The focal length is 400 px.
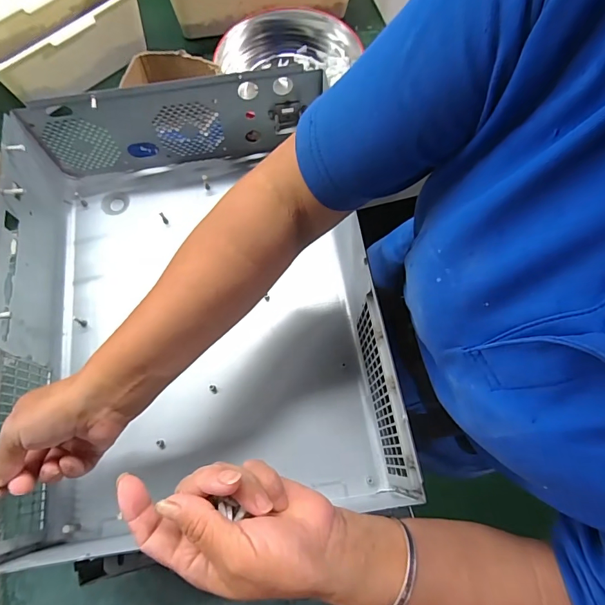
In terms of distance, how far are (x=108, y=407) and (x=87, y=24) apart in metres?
0.619

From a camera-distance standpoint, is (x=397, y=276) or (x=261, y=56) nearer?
(x=397, y=276)

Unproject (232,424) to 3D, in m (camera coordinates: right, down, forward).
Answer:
(-0.071, 0.124, 0.395)

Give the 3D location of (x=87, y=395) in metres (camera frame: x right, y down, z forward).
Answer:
(-0.147, 0.064, 0.265)

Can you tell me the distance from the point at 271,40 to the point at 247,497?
75.9cm

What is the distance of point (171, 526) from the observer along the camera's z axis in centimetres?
22.1

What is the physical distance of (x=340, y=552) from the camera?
0.763ft

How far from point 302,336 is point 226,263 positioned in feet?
0.572

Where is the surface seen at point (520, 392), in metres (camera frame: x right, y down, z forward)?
(0.122, 0.051, 0.226)

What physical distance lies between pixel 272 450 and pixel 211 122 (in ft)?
1.207

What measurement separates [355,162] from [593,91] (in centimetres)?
11.2

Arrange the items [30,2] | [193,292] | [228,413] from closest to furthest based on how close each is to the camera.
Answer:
1. [193,292]
2. [228,413]
3. [30,2]

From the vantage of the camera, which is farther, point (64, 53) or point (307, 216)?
point (64, 53)

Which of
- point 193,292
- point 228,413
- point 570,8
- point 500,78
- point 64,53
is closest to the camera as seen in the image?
point 570,8

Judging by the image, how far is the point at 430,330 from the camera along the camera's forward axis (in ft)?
0.876

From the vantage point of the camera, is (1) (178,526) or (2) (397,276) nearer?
(1) (178,526)

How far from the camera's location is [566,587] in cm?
25.6

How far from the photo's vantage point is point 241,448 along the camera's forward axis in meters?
0.387

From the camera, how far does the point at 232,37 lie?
0.692m

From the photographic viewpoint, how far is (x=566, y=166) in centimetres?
17.9

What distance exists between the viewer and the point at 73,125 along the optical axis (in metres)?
0.434

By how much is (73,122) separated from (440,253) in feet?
1.358

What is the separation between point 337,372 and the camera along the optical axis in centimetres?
40.8
